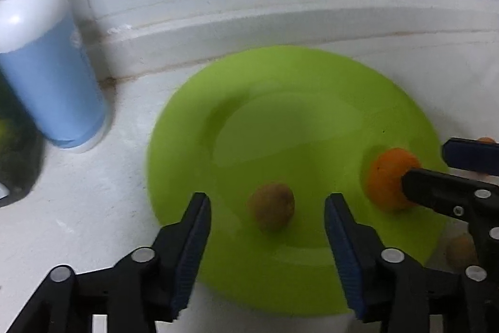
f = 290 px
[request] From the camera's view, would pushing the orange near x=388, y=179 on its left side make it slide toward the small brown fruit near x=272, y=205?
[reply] no
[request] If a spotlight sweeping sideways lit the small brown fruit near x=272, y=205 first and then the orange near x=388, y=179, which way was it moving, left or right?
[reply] right
